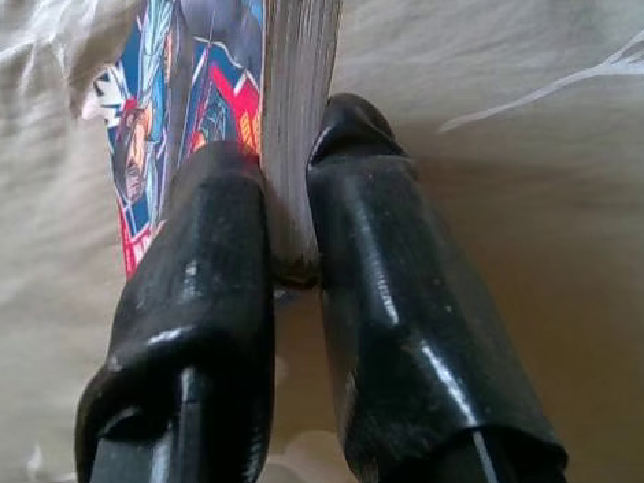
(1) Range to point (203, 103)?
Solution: Its depth is about 5.8 inches.
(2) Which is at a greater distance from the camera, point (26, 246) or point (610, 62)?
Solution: Point (26, 246) is further away.
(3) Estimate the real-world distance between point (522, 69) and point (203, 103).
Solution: I'd say 4.6 inches.
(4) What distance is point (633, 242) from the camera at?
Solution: Its depth is about 7.0 inches.
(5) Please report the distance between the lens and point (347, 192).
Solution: It's about 2.8 inches away.
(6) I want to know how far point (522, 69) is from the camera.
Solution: 7.7 inches from the camera.
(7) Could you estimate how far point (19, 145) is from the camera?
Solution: Estimated at 12.5 inches.
